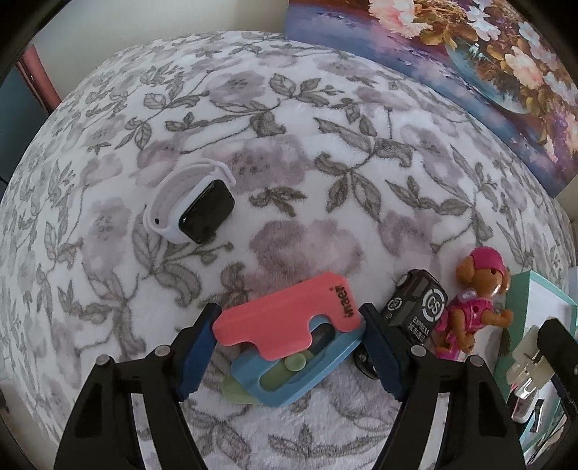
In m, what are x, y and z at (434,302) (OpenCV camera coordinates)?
(0.082, 0.031, 0.103)

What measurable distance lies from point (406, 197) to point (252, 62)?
23.6 centimetres

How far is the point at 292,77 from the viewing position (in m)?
0.19

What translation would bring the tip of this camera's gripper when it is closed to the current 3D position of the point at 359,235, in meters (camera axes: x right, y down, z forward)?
(0.047, -0.043, 0.009)

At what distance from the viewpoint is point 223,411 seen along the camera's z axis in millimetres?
105

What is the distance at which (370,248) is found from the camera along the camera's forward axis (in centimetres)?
13.8

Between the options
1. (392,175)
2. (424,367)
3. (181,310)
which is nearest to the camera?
(424,367)

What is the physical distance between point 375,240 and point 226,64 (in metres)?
0.27

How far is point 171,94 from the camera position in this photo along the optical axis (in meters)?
0.18

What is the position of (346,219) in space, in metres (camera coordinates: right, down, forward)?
(0.039, -0.019, 0.142)

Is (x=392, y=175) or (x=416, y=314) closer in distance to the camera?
(x=416, y=314)

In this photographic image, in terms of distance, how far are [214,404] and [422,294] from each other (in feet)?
0.46

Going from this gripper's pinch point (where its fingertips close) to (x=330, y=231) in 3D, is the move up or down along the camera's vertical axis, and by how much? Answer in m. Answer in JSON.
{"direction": "up", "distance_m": 0.046}

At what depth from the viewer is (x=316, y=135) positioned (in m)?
0.16

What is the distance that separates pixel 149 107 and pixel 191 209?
0.18 meters

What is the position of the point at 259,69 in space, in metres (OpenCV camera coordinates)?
(-0.033, -0.204, 0.192)

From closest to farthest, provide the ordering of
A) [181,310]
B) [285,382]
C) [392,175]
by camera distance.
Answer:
[285,382] → [181,310] → [392,175]

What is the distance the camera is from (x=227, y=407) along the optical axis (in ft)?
0.35

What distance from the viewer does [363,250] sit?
0.450 feet

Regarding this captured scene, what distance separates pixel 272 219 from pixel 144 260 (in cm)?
9.2

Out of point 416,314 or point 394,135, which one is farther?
point 394,135

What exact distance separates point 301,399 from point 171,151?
20.5 cm

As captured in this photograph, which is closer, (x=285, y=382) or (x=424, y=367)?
(x=424, y=367)

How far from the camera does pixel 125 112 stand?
173 millimetres

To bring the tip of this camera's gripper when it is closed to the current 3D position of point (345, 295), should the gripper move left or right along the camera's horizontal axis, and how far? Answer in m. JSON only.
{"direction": "right", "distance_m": 0.028}

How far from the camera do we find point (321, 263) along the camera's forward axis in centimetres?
13.4

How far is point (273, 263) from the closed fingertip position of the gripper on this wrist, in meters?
0.03
